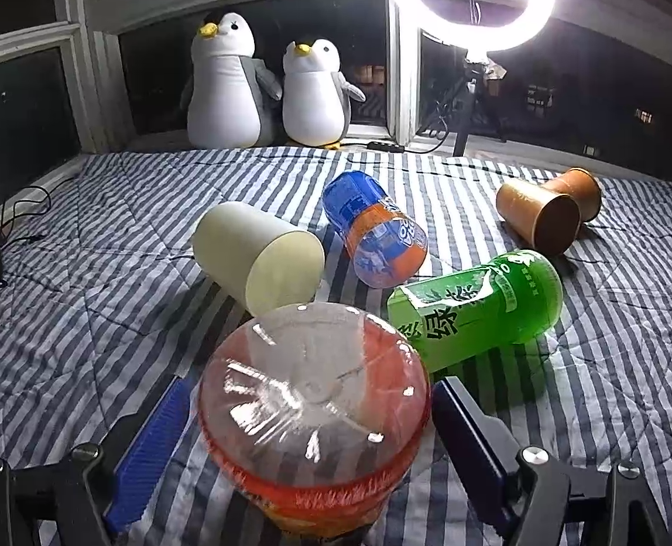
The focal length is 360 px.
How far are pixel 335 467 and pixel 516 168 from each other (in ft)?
1.92

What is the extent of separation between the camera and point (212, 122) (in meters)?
0.61

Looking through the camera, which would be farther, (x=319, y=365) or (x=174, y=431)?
(x=319, y=365)

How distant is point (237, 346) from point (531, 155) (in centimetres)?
74.1

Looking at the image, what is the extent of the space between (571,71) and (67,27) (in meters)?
1.13

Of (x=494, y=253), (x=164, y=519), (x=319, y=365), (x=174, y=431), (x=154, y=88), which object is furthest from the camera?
(x=154, y=88)

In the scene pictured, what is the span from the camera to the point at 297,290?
284 mm

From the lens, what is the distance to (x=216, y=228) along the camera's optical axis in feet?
0.91

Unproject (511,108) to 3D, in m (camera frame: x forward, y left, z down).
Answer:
(0.639, -0.372, -0.344)

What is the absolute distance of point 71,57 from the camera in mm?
584

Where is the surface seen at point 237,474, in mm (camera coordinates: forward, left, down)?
(97, 30, 63)

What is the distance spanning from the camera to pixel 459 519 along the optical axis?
155 millimetres

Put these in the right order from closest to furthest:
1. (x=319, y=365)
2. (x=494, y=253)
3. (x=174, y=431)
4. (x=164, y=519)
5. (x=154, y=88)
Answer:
(x=174, y=431), (x=319, y=365), (x=164, y=519), (x=494, y=253), (x=154, y=88)

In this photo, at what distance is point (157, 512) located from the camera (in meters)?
0.15

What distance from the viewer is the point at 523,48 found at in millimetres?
553

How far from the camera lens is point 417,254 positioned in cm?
30.4

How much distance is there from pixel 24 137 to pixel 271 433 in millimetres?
893

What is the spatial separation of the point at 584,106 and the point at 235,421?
85.4 centimetres

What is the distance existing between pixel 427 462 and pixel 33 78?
0.99 metres

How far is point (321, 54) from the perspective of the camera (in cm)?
54.9

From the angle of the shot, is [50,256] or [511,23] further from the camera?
[511,23]

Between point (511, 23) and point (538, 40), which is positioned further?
point (538, 40)

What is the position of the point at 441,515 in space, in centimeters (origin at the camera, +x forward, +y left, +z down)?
(15.8, -6.0, 13.0)
